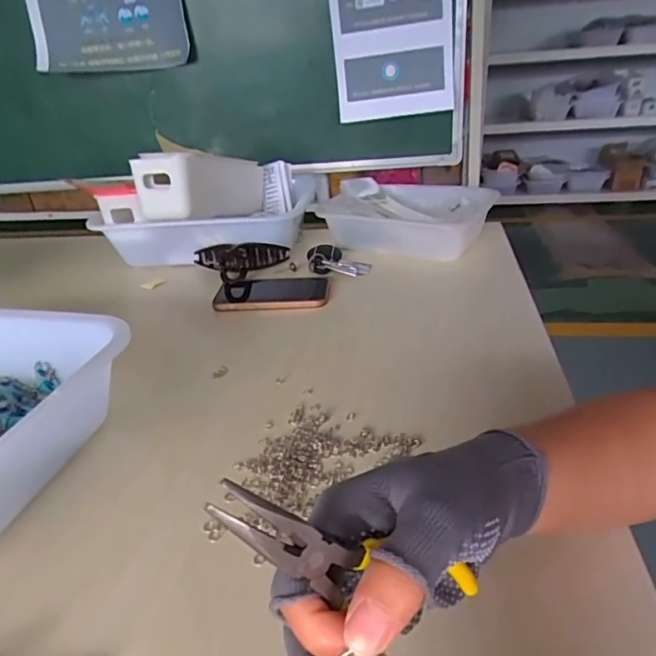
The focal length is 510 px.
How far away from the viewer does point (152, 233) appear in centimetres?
76.3

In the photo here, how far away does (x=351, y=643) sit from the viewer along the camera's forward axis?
0.163 metres

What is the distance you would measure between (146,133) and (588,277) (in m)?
2.129

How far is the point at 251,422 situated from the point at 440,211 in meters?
0.482

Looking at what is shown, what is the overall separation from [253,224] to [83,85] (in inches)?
24.13

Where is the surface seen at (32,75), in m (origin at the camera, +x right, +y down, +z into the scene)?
(-0.604, -0.517, 1.035)

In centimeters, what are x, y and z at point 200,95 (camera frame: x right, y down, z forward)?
(-26.0, -47.4, 103.1)

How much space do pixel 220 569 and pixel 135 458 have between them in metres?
0.153

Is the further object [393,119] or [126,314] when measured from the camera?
[393,119]

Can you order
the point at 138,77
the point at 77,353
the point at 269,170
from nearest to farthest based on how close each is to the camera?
1. the point at 77,353
2. the point at 269,170
3. the point at 138,77

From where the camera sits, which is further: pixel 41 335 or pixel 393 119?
pixel 393 119

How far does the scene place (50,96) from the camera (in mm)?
1075

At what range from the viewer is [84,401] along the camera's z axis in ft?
1.337

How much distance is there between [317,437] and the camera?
0.419m

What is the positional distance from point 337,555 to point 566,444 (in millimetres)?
158

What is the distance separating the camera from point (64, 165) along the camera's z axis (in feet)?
3.906

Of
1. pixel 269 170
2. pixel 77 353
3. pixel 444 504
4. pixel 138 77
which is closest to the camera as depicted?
pixel 444 504

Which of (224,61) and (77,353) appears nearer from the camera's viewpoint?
(77,353)

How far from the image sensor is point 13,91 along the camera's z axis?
3.526ft

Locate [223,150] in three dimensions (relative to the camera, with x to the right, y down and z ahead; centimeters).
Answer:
(-23.9, -40.7, 115.9)

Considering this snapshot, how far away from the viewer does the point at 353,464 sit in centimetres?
39.1

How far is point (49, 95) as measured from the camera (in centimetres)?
107.3

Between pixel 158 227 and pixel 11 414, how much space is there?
39.1 centimetres
